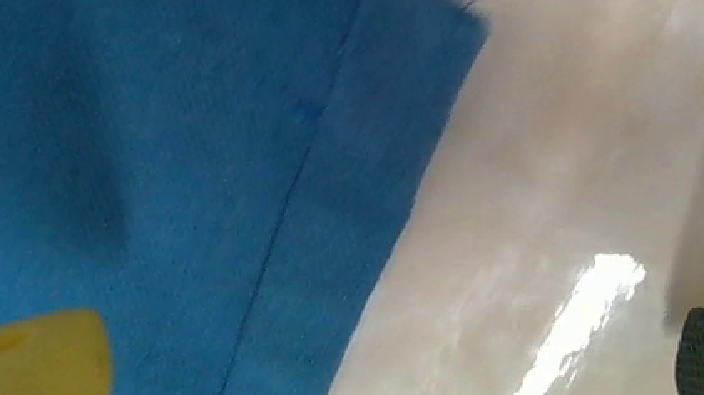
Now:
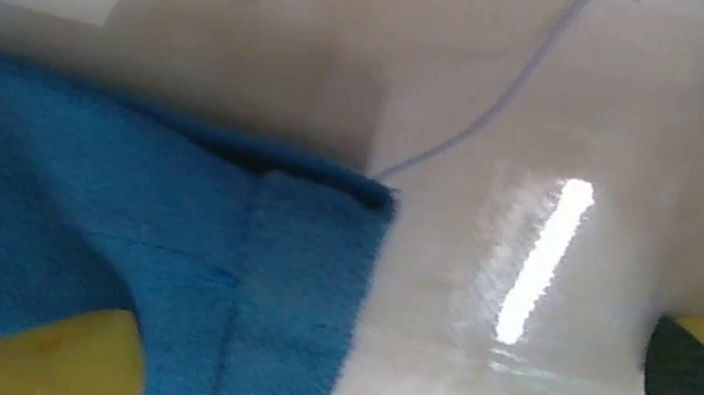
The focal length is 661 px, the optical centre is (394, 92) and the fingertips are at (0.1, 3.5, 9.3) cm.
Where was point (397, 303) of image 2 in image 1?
[459, 177]
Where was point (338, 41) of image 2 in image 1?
out of view
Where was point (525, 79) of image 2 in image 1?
out of view
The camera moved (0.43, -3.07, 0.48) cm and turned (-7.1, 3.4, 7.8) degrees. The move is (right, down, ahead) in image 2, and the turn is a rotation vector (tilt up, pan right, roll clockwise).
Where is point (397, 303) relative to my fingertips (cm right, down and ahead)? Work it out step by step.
Match in image 1: (459, 177)
Lens distortion: small
Corrected for the turn = (459, 177) rotated by (7.1, -3.4, -7.8) degrees = (425, 88)
Disparity in y = 88 − 303 = -215 px
Pixels from centre = 88 − 92 = -4 px
Depth = (focal length × move down − pixels from centre × move ahead) ÷ disparity = (661 × (-3.07) − (-4) × 0.48) ÷ (-215) = (-2029.27 − (-1.92)) ÷ (-215) = -2027.35 ÷ (-215) = 9.4 cm
Right of the camera = (x − centre x) × depth ÷ focal length = (397 − 394) × 9.4 ÷ 661 = 0.0 cm
Down from the camera = (y − centre y) × depth ÷ focal length = (303 − 92) × 9.4 ÷ 661 = 3.0 cm
From the fingertips = (right, down, depth) − fingertips = (0.0, 3.0, 9.4) − (0.1, 3.5, 9.3) = (-0.1, -0.5, 0.1) cm
Between the fingers? yes
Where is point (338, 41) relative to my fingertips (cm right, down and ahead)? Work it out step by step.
Match in image 1: out of view, so can't triangulate
Depth ≈ 7.4 cm
Right of the camera = (x − centre x) × depth ÷ focal length = (338 − 394) × 7.4 ÷ 661 = -0.6 cm
Down from the camera = (y − centre y) × depth ÷ focal length = (41 − 92) × 7.4 ÷ 661 = -0.6 cm
From the fingertips = (right, down, depth) − fingertips = (-0.6, -0.6, 7.4) − (0.1, 3.5, 9.3) = (-0.7, -4.1, -1.9) cm
Between the fingers? no
